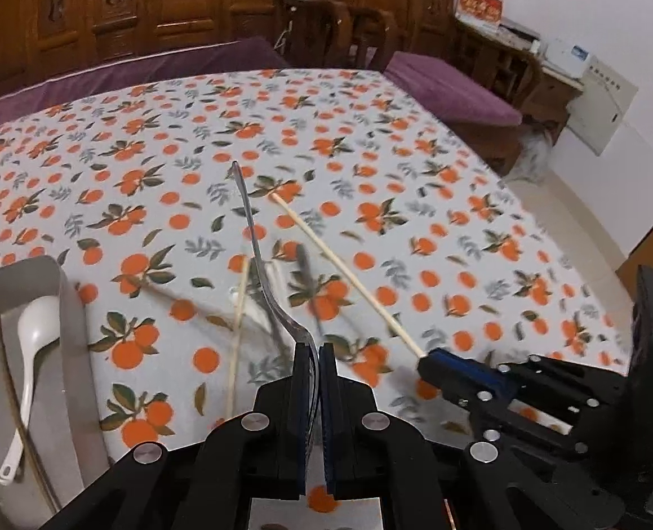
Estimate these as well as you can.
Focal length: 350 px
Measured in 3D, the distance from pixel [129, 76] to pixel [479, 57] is 132 cm.
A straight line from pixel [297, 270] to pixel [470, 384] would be 18 cm long.
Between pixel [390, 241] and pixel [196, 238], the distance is 19 cm.
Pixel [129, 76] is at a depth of 78 cm.
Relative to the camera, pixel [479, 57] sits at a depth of 117 cm.
